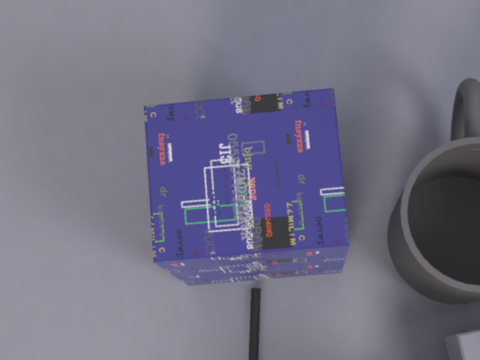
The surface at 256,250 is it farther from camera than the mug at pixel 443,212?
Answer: no
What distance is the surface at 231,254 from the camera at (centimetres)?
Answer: approximately 40.8 centimeters
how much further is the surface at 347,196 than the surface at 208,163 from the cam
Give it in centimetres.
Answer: approximately 11.3 centimeters
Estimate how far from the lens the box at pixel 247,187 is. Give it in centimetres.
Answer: approximately 41.3 centimeters
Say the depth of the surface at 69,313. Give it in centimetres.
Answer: approximately 52.8 centimeters
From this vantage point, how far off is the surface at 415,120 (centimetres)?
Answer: approximately 53.4 centimeters
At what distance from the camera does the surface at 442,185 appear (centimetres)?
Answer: approximately 52.3 centimeters
